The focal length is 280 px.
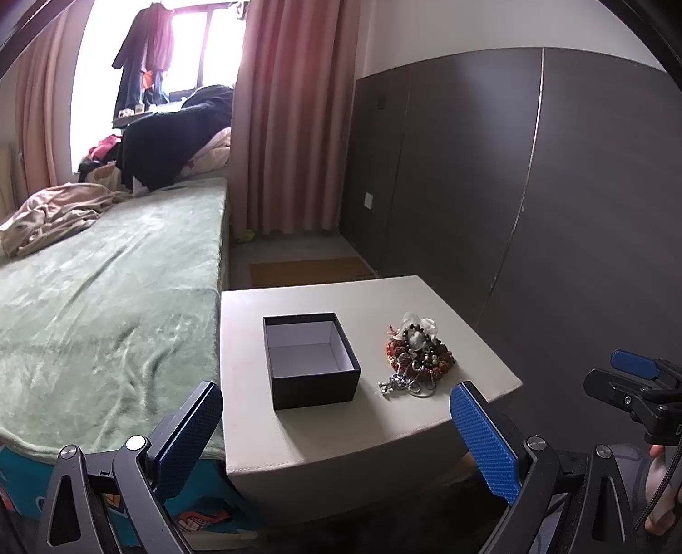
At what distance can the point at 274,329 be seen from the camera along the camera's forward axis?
0.378 metres

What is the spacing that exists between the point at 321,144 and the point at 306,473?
1804 millimetres

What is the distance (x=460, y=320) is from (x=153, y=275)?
66.7 centimetres

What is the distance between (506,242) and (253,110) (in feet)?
5.010

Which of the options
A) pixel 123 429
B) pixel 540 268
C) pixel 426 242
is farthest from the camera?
pixel 426 242

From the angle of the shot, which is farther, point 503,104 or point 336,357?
point 503,104

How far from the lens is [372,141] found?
4.997 feet

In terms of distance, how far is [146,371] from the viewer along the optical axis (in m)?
0.308

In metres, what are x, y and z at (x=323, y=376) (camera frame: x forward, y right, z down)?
(0.293, -0.019, 0.109)

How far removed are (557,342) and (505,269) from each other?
0.930ft

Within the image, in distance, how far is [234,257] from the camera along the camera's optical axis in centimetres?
161.0

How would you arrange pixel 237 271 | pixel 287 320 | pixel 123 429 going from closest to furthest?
pixel 123 429, pixel 287 320, pixel 237 271

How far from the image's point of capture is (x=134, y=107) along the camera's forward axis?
1.318m

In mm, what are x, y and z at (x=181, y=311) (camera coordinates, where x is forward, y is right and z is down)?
(440, -285, 57)

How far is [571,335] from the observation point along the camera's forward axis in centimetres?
53.3

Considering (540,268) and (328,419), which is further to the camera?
(540,268)

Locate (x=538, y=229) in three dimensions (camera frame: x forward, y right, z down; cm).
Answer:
(63.5, 55.3, -14.6)

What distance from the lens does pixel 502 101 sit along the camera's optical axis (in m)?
0.660

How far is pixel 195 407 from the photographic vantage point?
0.080 m

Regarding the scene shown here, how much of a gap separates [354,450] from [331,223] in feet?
6.051

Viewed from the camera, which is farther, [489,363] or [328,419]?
[489,363]

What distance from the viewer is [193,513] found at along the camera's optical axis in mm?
205

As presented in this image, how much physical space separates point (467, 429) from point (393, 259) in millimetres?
1367
